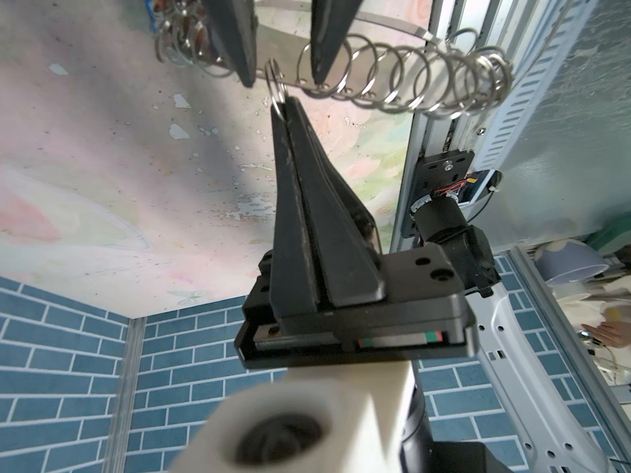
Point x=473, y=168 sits 40.5 centimetres from the camera.
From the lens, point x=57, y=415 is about 51.6 centimetres away.
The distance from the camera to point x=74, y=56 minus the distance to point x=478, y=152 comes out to -18.9 centimetres.
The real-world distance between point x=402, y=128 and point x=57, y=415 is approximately 81.6 centimetres.
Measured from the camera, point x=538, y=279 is 66.0 centimetres away.
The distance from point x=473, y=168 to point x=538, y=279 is 41.3 centimetres.
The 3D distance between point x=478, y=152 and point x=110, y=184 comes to 47.8 centimetres.
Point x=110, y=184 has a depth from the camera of 30.4 centimetres.
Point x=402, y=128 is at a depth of 32.0 centimetres.
